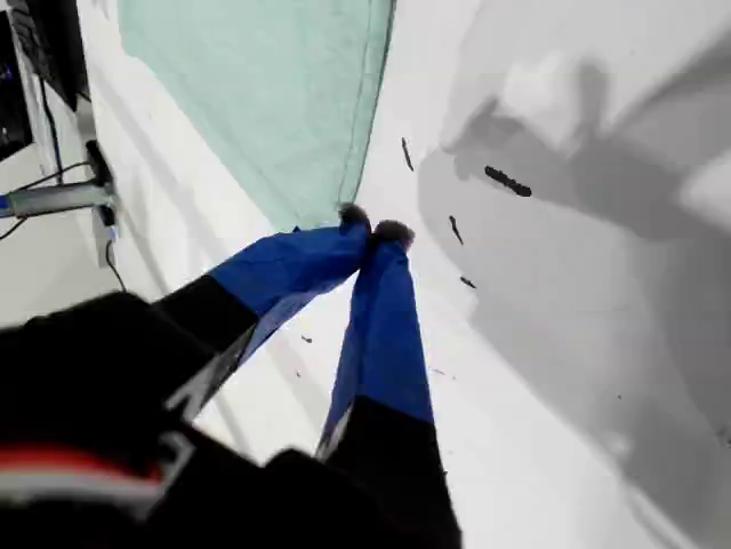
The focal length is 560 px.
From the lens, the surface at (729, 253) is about 10.8cm away.
